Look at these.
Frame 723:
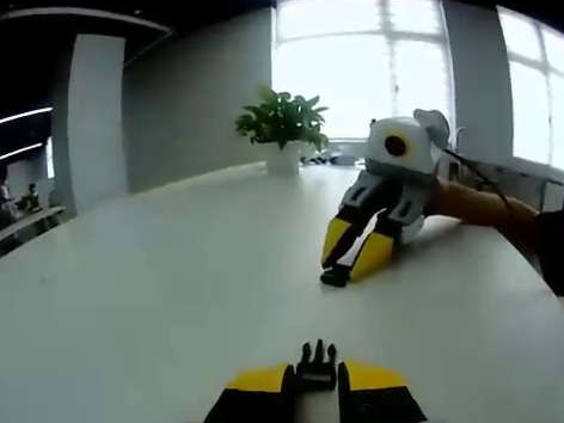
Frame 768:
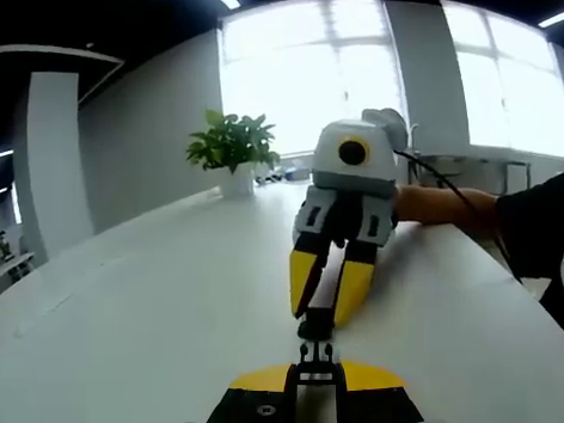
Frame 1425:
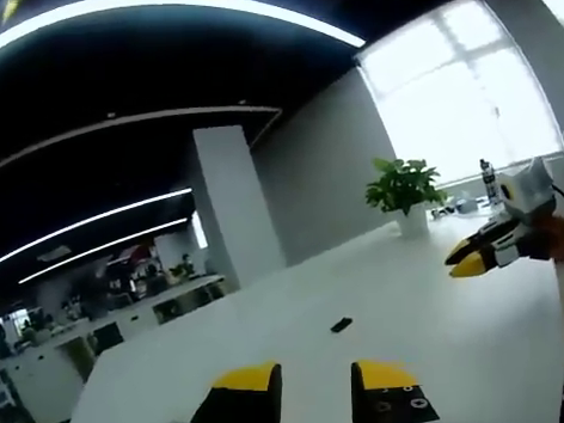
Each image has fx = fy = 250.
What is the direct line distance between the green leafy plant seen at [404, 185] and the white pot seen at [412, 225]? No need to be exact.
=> 0.2 metres
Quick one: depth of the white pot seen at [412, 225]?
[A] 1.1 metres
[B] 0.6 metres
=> A
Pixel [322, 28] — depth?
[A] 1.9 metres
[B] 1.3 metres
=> A
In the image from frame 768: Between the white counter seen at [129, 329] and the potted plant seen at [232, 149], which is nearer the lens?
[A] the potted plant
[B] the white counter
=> B
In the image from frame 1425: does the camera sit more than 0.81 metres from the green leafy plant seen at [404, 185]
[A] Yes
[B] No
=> A
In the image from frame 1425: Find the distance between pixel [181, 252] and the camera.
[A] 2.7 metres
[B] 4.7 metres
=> B
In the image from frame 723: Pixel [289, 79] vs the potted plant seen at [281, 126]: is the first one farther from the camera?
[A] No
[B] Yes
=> B
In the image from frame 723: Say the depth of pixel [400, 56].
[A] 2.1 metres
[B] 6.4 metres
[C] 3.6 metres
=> A
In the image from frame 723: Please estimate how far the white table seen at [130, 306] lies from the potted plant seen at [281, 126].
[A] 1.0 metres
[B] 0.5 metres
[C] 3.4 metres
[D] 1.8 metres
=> A
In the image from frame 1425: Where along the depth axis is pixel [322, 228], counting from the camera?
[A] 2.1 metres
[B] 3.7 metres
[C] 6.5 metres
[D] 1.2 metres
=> B
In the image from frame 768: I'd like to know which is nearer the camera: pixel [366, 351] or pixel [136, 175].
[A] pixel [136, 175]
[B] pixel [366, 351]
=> B
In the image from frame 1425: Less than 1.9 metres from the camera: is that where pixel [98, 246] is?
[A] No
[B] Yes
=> A
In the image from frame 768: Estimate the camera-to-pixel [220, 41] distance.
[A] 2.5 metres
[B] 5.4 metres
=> A
